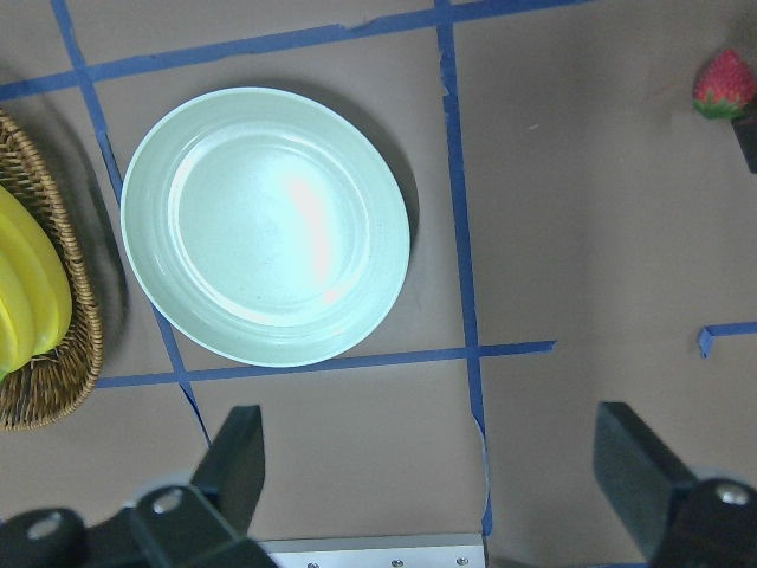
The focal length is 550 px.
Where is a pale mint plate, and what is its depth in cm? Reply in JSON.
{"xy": [266, 236], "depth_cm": 39.2}
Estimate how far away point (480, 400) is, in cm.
44.3
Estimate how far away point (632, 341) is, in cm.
41.2
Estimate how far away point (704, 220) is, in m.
0.372
